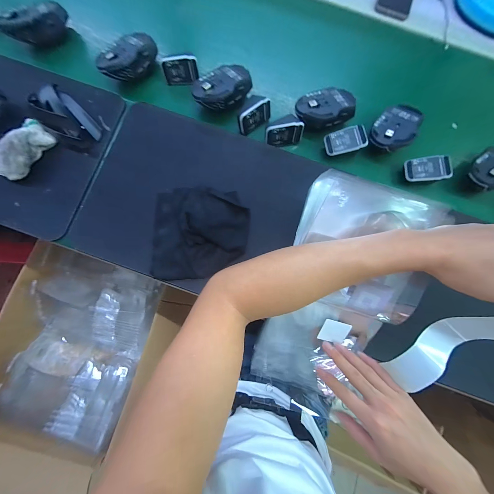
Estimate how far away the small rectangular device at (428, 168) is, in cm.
38.7
